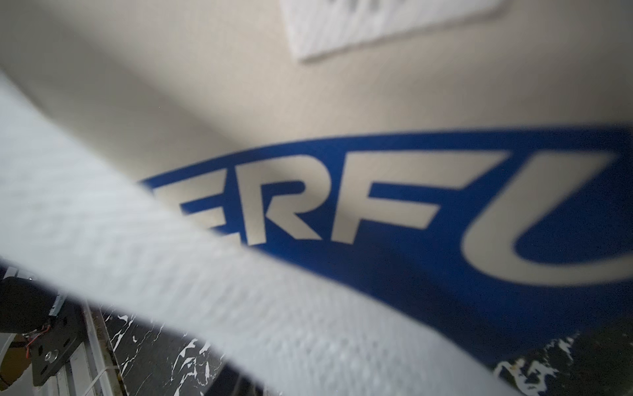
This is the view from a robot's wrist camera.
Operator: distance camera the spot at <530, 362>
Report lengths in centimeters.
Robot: Approximately 13.7 centimeters
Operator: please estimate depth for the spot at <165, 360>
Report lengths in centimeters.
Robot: Approximately 23.3 centimeters
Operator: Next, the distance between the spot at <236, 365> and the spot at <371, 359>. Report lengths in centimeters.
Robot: Approximately 3.7 centimeters
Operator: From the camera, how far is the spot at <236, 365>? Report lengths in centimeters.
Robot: Approximately 6.2 centimeters
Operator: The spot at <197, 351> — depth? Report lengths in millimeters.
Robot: Approximately 223 millimeters
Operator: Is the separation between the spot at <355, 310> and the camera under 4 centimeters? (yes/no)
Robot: No
